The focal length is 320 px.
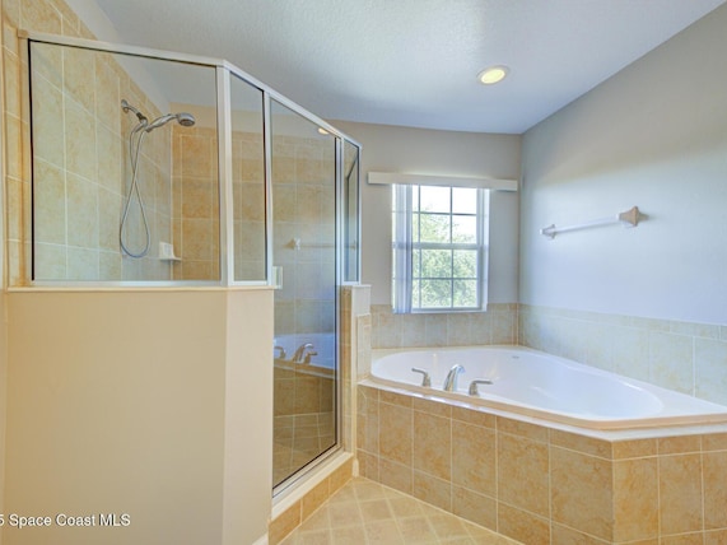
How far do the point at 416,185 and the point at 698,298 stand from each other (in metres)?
1.84

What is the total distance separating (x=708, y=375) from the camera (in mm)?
1519

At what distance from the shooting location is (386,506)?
165 cm

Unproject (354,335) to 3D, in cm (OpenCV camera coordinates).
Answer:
(-5, 38, 195)

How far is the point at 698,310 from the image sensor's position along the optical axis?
1573 mm

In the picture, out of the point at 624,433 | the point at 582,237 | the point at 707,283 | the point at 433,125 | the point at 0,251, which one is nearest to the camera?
the point at 0,251

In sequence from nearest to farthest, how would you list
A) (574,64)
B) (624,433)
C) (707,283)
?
(624,433), (707,283), (574,64)

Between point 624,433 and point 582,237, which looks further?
point 582,237

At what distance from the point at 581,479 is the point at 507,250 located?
6.30 ft

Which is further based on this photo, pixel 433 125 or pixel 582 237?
pixel 433 125

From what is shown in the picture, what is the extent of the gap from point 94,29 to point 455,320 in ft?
9.30

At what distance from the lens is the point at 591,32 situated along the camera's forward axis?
1.62 meters

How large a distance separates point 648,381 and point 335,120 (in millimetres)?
2701

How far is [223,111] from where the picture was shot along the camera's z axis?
52.2 inches

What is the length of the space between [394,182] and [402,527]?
87.8 inches

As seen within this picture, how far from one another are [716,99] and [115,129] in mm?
2909

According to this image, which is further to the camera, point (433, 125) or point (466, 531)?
point (433, 125)

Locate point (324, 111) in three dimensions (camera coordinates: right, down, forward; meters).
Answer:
(-0.30, -1.23, 2.47)

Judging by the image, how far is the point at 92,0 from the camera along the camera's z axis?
1460 millimetres

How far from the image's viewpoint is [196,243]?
1660 mm

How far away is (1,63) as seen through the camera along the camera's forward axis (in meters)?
1.07

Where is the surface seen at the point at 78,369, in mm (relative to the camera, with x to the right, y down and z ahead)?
(-1005, 343, 1141)

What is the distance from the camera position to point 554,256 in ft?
8.17
